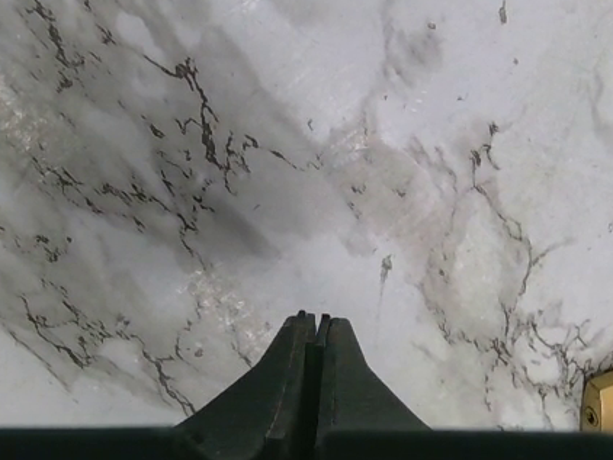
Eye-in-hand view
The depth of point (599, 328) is 217mm.
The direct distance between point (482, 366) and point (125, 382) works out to 127mm.
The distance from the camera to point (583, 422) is 233mm.
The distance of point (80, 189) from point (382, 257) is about 90mm.
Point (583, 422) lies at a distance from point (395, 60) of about 177mm.
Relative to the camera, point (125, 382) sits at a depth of 176mm.
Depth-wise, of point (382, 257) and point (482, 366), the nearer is point (382, 257).
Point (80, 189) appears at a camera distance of 153mm.
